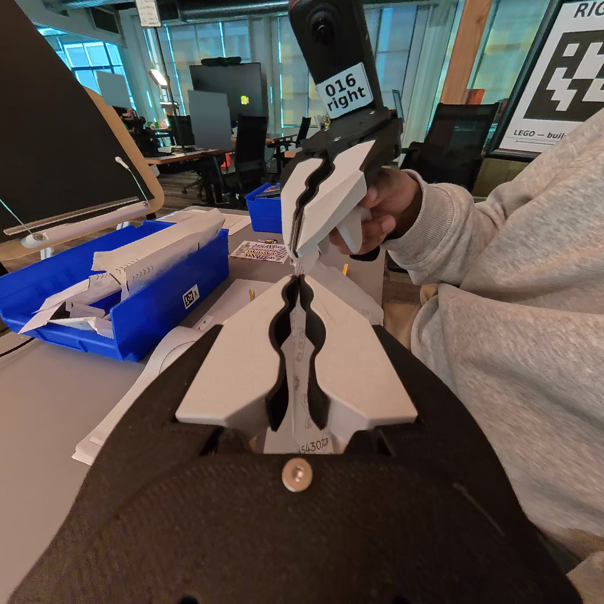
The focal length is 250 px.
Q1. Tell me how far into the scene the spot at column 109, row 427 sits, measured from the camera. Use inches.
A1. Depth: 11.2 in.

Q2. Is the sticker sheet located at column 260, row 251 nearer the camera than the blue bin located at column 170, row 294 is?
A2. no

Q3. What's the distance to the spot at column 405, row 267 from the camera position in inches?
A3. About 13.1 in from the camera.

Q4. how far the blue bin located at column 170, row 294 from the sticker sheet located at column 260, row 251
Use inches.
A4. Close to 12.7 in.

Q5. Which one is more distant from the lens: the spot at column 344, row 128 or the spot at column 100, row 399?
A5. The spot at column 100, row 399.

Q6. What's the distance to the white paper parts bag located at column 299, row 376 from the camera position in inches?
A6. I'd say 7.2 in.

